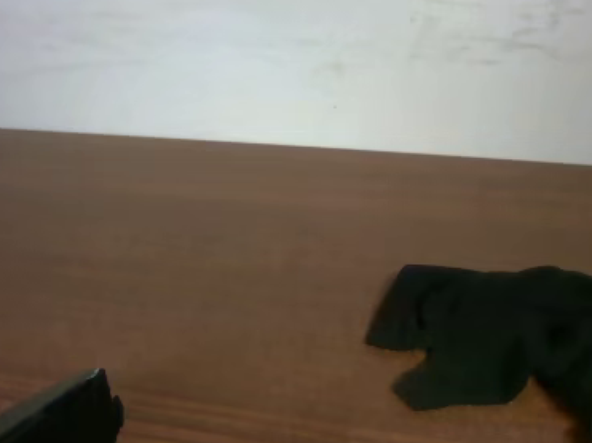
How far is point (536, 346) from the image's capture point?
0.975 feet

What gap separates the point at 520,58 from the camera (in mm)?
531

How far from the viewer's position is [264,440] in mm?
286

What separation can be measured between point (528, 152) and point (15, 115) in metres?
0.64

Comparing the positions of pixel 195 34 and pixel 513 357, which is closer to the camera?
pixel 513 357

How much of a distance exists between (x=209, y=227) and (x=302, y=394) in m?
0.21

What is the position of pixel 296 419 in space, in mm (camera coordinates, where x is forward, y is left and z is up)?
(297, -1, -112)

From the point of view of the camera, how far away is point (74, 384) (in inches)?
3.48

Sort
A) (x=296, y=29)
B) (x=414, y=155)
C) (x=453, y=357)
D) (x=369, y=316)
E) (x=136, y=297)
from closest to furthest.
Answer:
(x=453, y=357) → (x=369, y=316) → (x=136, y=297) → (x=296, y=29) → (x=414, y=155)

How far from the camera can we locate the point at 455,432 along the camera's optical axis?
0.28 meters

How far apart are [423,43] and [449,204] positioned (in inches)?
7.19

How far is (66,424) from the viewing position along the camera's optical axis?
84 mm

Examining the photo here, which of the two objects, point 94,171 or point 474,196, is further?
point 94,171

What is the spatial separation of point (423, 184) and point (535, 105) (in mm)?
161

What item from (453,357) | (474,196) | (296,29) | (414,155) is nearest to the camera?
(453,357)

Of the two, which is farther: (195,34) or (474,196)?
(195,34)

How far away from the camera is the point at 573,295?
34.4 centimetres

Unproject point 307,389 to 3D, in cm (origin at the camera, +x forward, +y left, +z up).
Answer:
(31.5, -0.8, -10.1)

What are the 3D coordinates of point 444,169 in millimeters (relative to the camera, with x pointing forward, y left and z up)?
(571, -169, 59)

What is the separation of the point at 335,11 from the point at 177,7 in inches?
6.92

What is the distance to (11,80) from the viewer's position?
2.192ft

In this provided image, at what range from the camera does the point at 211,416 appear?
0.30m

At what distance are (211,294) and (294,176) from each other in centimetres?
20.8
